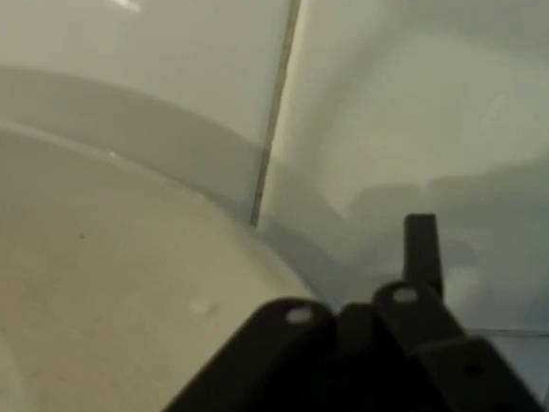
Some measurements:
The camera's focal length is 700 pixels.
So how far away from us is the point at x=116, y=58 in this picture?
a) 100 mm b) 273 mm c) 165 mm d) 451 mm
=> c
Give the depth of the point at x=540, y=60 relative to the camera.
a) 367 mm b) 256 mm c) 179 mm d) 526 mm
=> c
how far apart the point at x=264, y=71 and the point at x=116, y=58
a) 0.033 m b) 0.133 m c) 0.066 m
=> a
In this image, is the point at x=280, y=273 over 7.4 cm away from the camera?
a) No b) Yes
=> b
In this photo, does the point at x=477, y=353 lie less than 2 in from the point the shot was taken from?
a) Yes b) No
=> b
